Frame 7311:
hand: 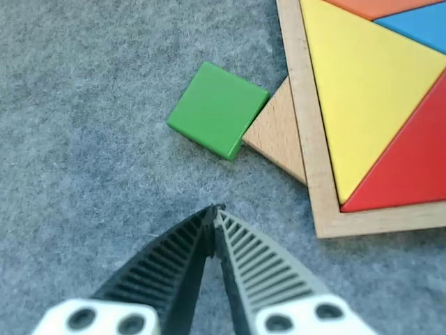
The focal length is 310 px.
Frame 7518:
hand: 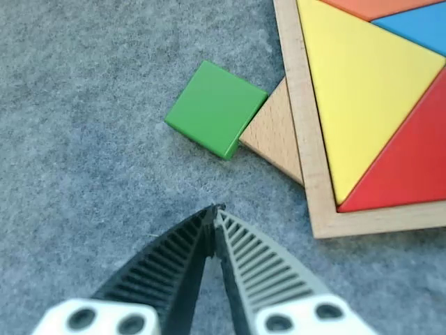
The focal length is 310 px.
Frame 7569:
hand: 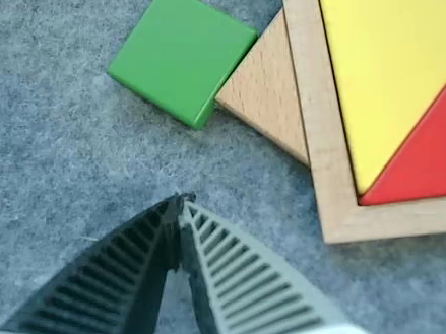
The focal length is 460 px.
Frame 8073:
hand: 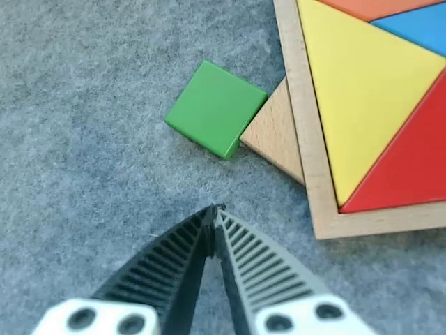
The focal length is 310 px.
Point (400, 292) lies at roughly 12 cm from the camera.
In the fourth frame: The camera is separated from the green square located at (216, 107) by 14 cm.
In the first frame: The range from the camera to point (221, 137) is 14 cm.
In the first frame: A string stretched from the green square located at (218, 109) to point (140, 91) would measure 5 cm.
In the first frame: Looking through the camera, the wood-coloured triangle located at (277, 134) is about 14 cm away.
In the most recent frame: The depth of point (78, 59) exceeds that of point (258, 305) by 10 cm.
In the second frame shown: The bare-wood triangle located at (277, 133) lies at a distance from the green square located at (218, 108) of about 3 cm.
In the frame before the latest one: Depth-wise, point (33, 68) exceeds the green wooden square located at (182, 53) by 2 cm.
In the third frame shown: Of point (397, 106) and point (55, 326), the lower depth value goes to point (55, 326).
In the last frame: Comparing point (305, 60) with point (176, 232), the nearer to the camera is point (176, 232).
